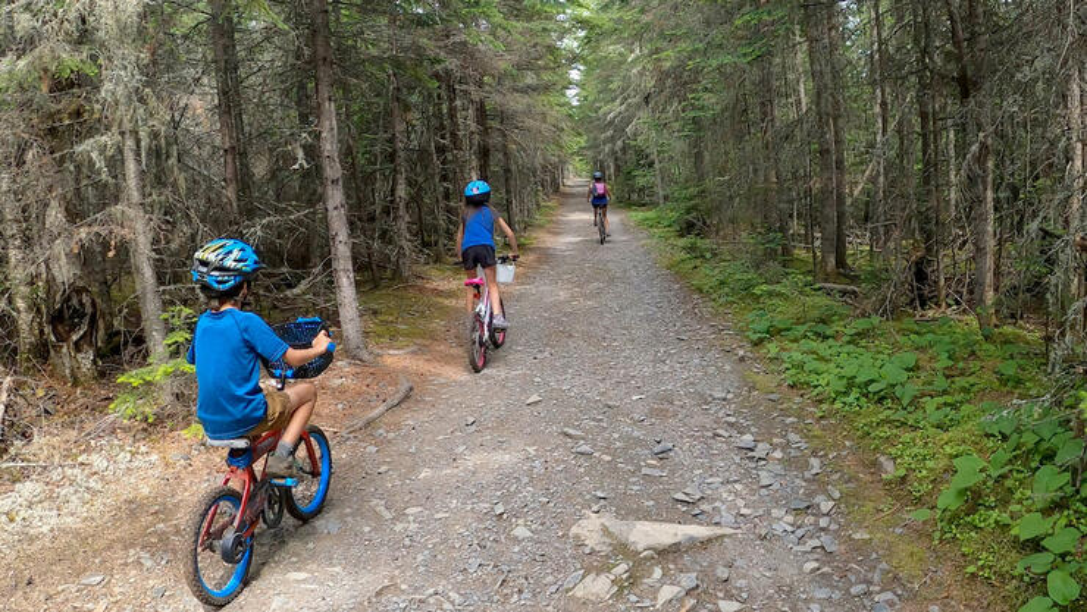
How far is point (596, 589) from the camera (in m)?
3.522
